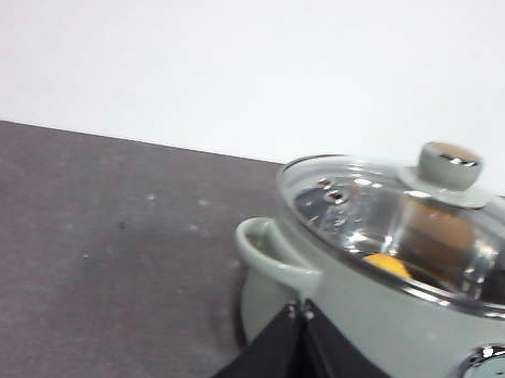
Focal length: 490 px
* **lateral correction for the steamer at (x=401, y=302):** right
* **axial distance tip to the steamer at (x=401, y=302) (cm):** 13.0
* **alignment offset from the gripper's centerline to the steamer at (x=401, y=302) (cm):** 5.7 to the right, then 7.3 down
